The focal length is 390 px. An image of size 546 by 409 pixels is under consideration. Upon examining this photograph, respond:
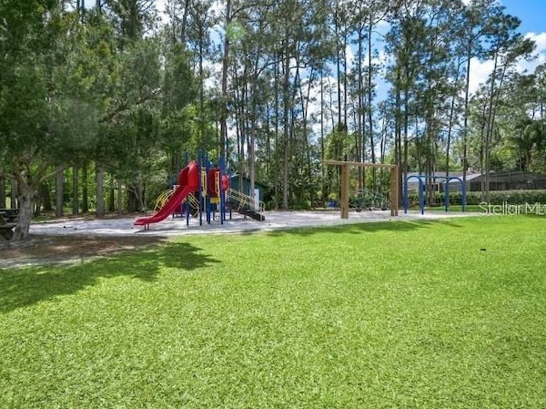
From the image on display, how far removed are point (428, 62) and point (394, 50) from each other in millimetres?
2203

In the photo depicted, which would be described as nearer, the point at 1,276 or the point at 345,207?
the point at 1,276

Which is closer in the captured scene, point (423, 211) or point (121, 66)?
point (121, 66)

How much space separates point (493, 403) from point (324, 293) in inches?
84.2

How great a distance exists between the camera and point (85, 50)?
29.8 ft

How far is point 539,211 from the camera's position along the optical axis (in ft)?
59.6

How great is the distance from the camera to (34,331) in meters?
3.16

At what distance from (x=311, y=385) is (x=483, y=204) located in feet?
83.8

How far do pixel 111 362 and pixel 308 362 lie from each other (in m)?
1.34

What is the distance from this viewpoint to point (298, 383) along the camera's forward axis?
239cm

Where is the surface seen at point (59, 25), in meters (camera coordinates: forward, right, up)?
(8.90, -4.89, 4.11)

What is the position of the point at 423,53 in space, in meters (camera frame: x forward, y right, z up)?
(24.53, 9.37, 9.40)

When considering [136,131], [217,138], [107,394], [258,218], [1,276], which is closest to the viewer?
[107,394]

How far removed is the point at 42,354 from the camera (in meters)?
2.75

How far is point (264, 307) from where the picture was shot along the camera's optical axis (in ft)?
12.3

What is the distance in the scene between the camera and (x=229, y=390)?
91.1 inches

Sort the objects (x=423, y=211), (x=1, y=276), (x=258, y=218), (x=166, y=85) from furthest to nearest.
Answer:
(x=423, y=211) → (x=258, y=218) → (x=166, y=85) → (x=1, y=276)

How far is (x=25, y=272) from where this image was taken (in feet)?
17.8

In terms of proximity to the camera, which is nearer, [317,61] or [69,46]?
[69,46]

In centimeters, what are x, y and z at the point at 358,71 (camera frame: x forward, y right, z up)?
(2635, 570, 891)

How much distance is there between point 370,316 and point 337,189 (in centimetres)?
2604

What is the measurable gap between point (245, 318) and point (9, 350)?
5.90ft

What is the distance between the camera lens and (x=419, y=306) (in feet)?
12.4
